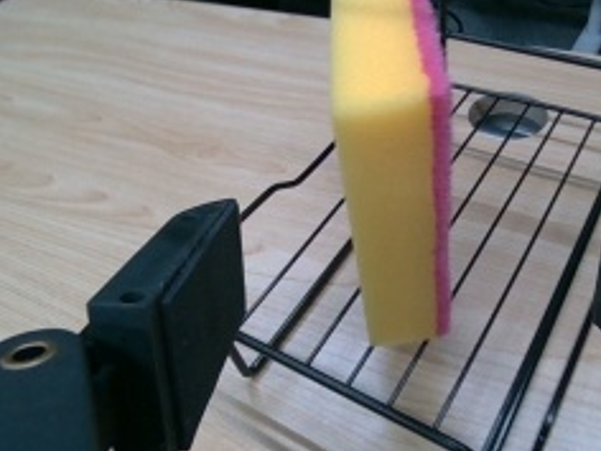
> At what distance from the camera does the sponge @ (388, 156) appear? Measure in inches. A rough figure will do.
6
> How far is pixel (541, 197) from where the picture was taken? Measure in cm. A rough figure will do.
28
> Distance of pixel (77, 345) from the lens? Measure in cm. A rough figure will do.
7
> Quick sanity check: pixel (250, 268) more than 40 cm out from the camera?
nope
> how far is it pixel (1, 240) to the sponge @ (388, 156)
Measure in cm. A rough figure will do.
29
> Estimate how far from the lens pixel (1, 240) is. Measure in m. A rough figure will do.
0.35
